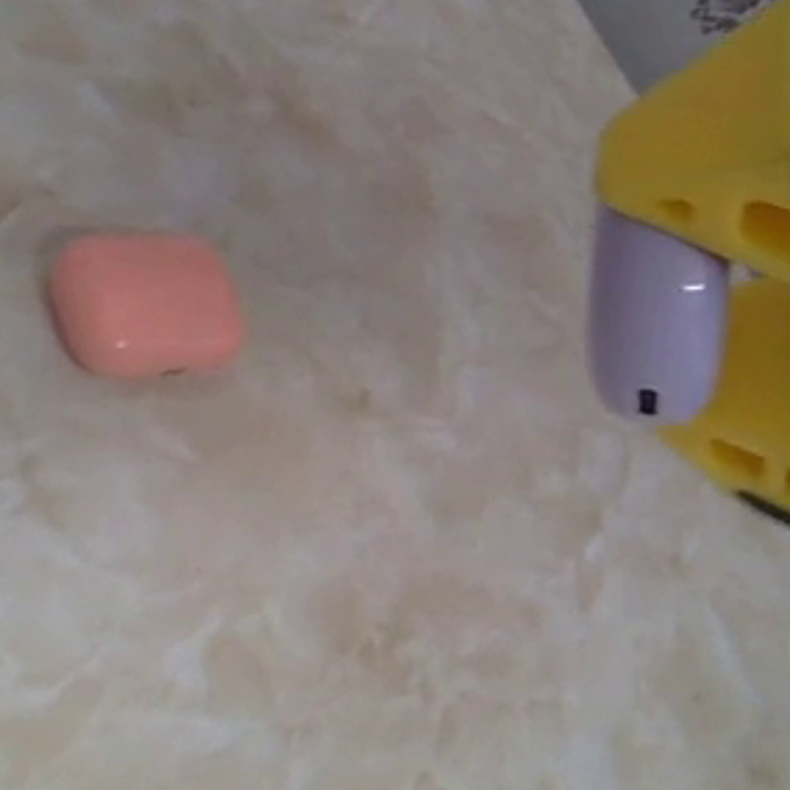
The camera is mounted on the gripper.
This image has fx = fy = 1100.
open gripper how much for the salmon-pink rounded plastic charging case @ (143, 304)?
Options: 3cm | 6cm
6cm
